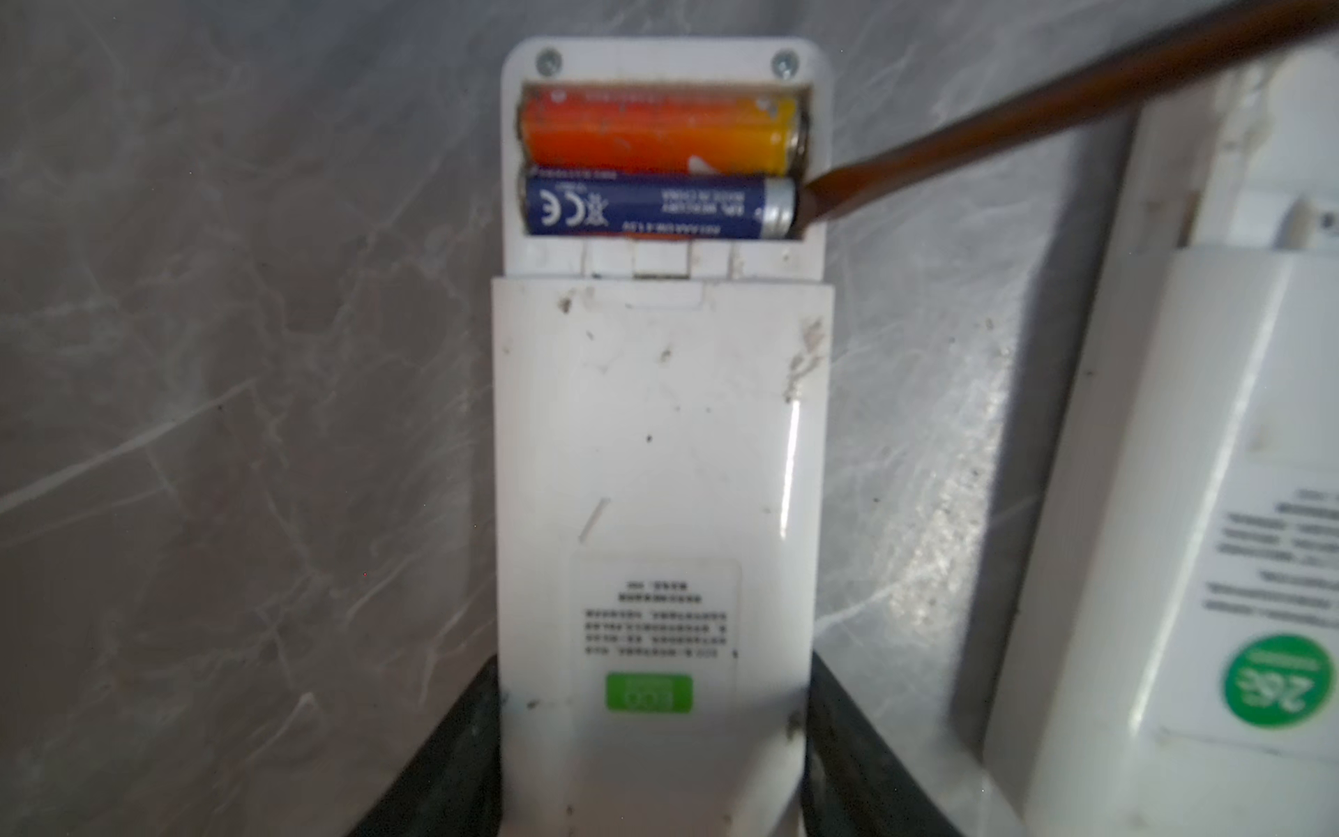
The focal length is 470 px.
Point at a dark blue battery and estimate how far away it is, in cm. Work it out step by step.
Location: (574, 201)
Edge pixels: (525, 201), (794, 208)
Apparent span = sqrt((794 - 525)^2 + (208 - 201)^2) = 269 px
Physical span: about 4.2 cm
Distance = focal length * physical span / apparent span = 470 * 4.2 / 269 = 7.3 cm
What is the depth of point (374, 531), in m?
0.103
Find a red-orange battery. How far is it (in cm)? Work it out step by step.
Location: (625, 129)
Edge pixels: (518, 127), (804, 134)
Apparent span = sqrt((804 - 518)^2 + (134 - 127)^2) = 286 px
Physical span: about 4.4 cm
Distance = focal length * physical span / apparent span = 470 * 4.4 / 286 = 7.2 cm
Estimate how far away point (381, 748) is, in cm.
11.1
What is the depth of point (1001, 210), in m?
0.081
